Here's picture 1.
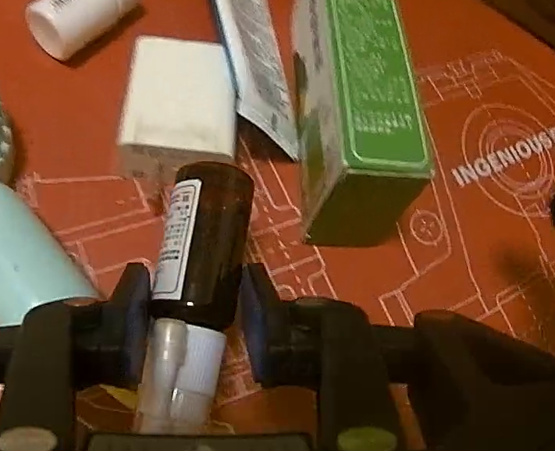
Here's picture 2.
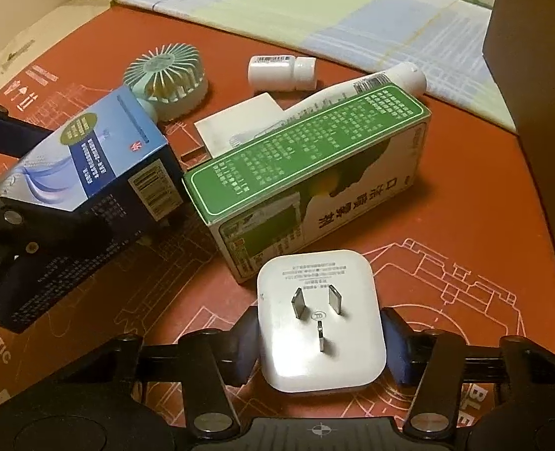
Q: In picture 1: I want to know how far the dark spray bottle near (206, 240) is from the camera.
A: Close to 14.6 centimetres.
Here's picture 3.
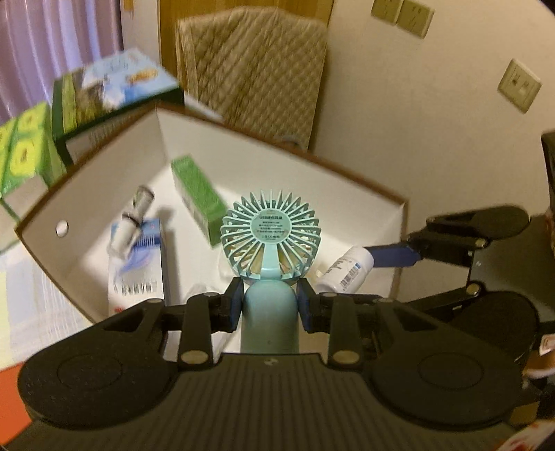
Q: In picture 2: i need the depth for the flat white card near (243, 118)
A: The flat white card near (243, 118) sits about 21.2 centimetres away.
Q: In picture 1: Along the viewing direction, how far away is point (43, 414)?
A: 6.8 centimetres or so.
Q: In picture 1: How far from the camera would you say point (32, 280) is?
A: Estimated at 16.2 centimetres.
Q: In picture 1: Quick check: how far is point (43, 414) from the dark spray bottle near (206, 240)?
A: roughly 8.2 centimetres
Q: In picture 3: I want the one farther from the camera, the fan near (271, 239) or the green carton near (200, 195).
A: The farther one is the green carton.
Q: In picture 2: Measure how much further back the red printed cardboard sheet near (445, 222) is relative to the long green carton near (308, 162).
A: Close to 3.8 centimetres.
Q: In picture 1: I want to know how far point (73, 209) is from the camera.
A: The camera is 20.4 centimetres from point (73, 209).
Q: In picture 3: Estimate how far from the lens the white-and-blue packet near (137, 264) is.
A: Around 24.7 centimetres.
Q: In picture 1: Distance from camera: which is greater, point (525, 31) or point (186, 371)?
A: Probably point (525, 31).
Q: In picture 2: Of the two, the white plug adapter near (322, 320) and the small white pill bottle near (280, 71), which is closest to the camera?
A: Looks like the white plug adapter.
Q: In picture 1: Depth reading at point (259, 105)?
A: 20.7 centimetres, roughly.
